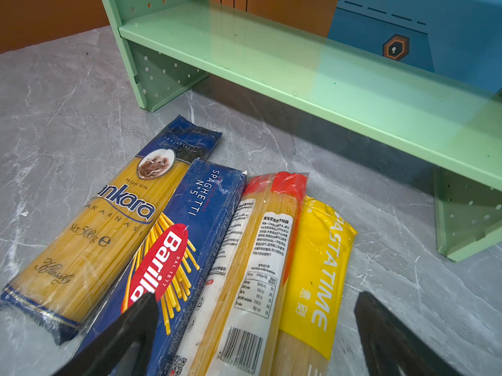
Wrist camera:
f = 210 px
* **lateral correction for the navy Barilla packet @ (200,221):** Left: 0.06 m
* **fingertip distance (the yellow-ended bag @ (317,266)):** 0.13 m
* **sensor-to-navy Barilla packet @ (200,221) distance:** 0.22 m
